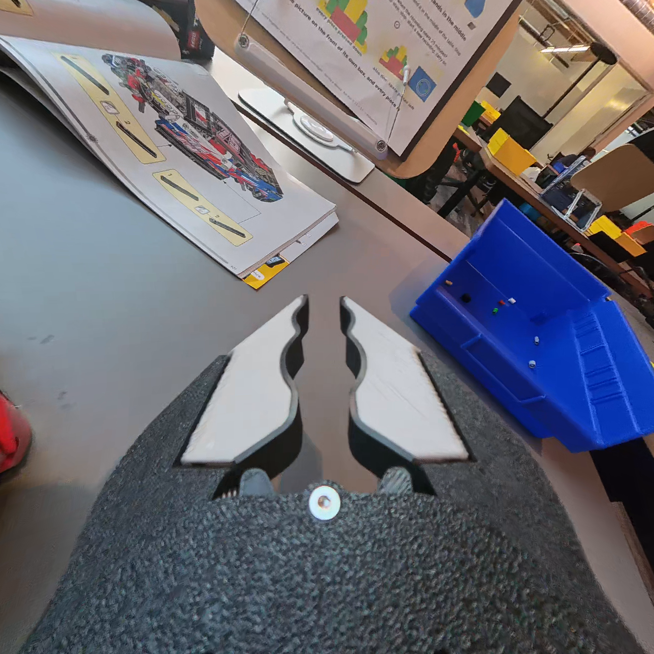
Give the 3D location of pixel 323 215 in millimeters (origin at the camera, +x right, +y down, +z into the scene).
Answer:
(-4, -133, 326)

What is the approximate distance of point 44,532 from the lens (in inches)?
4.01

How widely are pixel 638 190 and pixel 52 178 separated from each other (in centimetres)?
211.6

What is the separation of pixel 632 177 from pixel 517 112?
6.074 ft

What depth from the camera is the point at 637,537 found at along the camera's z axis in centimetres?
28.4

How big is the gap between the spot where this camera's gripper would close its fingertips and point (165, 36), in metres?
0.374

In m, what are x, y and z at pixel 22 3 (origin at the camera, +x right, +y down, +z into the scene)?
(-0.227, -0.241, 0.204)

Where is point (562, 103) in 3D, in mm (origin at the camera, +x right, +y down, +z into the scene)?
(3847, -3653, 4475)

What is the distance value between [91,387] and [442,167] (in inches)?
82.38

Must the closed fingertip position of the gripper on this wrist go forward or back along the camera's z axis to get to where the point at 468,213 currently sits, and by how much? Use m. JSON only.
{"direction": "forward", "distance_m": 3.356}

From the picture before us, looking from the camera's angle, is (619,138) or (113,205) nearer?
(113,205)

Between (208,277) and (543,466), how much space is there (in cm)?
34.9

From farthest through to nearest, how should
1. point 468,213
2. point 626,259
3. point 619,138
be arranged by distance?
point 619,138
point 468,213
point 626,259

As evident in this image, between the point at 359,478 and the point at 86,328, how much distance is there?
0.581ft

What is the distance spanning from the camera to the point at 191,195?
0.783ft

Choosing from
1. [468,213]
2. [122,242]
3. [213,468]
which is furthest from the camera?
[468,213]

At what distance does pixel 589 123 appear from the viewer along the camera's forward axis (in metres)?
4.721

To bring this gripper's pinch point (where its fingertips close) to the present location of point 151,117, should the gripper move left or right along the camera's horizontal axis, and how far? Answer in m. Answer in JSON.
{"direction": "left", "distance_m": 0.153}

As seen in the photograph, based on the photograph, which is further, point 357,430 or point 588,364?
point 588,364

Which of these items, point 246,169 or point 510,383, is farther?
point 246,169

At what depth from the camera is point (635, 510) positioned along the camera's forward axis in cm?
29.0

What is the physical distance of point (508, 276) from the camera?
460 mm

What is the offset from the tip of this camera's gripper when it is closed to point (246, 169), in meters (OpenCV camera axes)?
(-0.088, -0.160, 0.150)

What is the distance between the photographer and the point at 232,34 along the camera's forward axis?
31.7 centimetres

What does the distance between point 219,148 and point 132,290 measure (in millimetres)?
201

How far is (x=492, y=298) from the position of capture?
1.450ft

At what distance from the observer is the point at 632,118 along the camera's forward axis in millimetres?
4586
